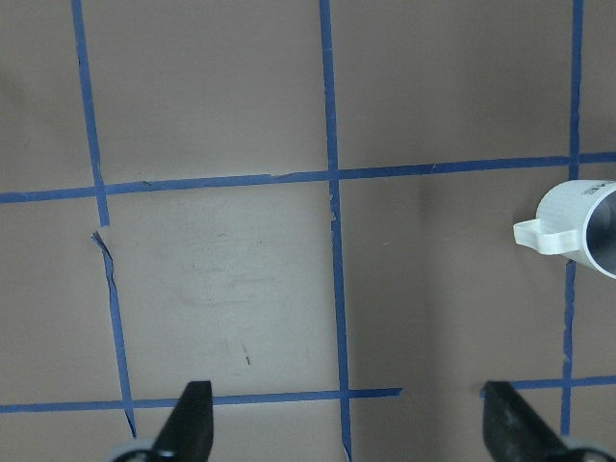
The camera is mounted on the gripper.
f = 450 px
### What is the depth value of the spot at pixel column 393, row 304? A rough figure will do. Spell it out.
Four hundred seventy millimetres

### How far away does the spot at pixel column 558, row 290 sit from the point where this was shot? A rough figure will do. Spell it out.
Four hundred sixty-four millimetres

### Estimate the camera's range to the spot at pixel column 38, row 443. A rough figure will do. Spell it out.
Five hundred three millimetres

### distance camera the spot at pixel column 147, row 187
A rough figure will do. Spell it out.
Four hundred fifty-six millimetres

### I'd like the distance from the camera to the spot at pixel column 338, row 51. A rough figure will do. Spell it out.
Four hundred thirty-two millimetres

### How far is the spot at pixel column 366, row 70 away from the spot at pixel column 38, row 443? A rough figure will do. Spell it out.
Five hundred forty-three millimetres

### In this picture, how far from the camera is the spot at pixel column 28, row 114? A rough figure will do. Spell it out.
Four hundred forty-seven millimetres

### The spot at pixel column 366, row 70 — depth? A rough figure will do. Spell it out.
Four hundred thirty-four millimetres

